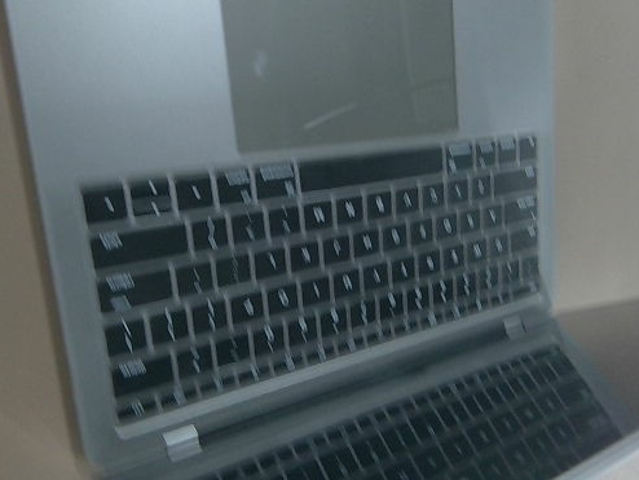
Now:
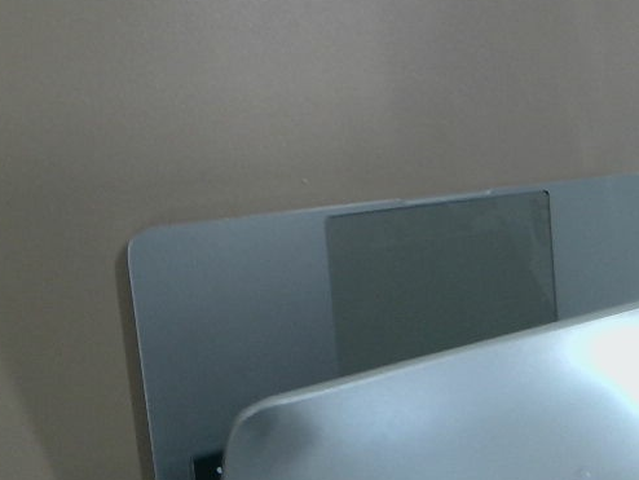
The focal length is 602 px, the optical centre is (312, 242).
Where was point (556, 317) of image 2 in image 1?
[455, 108]
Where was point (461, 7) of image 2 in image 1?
out of view
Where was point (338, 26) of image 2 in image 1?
out of view
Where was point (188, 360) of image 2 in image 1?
[71, 82]
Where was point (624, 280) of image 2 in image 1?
[523, 83]
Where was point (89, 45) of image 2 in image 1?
out of view
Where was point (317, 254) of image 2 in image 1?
out of view
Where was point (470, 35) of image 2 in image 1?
out of view
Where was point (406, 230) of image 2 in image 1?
out of view
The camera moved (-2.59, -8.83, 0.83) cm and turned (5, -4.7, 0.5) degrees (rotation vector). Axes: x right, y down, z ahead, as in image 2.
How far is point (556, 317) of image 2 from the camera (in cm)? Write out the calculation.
Same point in image 1: (455, 108)
Lens distortion: small
Without the rotation = (455, 108) rotated by (-5, 4.7, -0.5) degrees = (505, 158)
Shift in y = 158 - 317 = -159 px
Pixels from centre = 158 - 242 = -84 px
Depth = (focal length * move down - pixels from centre * move ahead) / shift = (602 * (-8.83) - (-84) * 0.83) / (-159) = (-5315.66 - (-69.72)) / (-159) = -5245.94 / (-159) = 33.0 cm
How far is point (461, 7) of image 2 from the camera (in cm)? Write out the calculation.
Same point in image 1: out of view, so can't triangulate
Estimated depth ≈ 30.4 cm
